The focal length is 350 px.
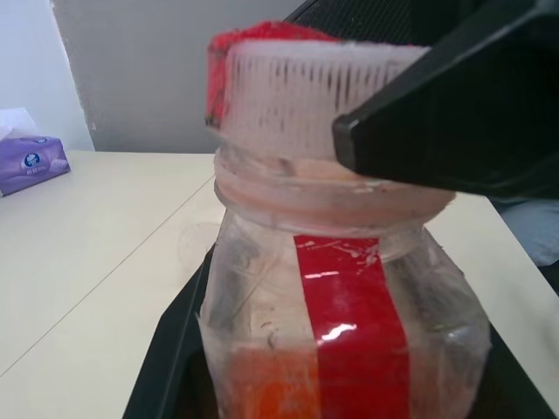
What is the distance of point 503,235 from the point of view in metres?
0.343

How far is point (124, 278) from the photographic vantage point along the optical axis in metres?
0.317

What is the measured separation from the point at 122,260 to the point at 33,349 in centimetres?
11.0

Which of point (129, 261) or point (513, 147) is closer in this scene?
point (513, 147)

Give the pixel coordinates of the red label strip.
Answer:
[349,298]

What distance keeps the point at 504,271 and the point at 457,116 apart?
0.999 ft

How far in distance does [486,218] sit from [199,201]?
34.5cm

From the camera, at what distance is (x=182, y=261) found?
33.3cm

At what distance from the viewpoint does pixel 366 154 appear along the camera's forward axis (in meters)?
0.058

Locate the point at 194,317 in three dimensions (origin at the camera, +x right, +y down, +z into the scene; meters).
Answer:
(-0.016, 0.020, 0.065)

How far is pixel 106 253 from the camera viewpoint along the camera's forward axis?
35.5 centimetres

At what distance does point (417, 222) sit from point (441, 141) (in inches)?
0.68

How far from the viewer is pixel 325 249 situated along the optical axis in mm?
61

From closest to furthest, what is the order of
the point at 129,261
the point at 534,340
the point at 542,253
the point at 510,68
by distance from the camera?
the point at 510,68, the point at 534,340, the point at 129,261, the point at 542,253

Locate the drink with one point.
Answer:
(272, 384)

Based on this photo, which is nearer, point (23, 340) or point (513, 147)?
point (513, 147)

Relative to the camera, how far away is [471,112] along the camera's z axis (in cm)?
4.9

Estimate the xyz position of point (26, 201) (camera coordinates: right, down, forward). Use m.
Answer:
(-0.367, -0.014, 0.492)

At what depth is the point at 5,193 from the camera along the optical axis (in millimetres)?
511
